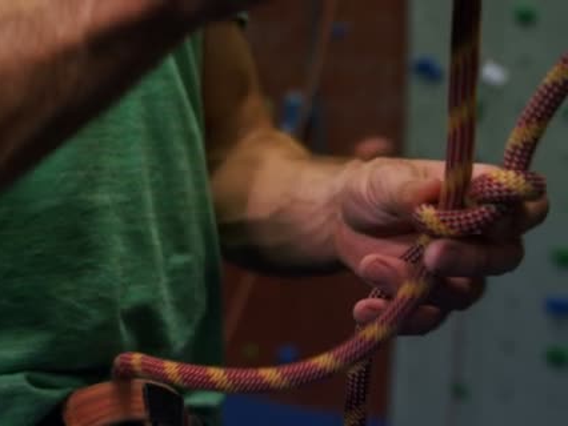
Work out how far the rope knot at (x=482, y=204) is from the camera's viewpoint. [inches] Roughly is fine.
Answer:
The rope knot at (x=482, y=204) sits about 26 inches away.
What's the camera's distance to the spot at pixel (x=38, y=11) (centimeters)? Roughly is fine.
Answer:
Looks like 60 centimeters.
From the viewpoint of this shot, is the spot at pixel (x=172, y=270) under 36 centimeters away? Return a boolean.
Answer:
false
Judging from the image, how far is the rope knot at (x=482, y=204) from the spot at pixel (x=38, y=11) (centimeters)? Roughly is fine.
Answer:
roughly 22 centimeters
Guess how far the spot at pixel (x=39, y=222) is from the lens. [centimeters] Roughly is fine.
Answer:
Somewhere near 76 centimeters.
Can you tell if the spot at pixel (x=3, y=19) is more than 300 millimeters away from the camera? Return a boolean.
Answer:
true
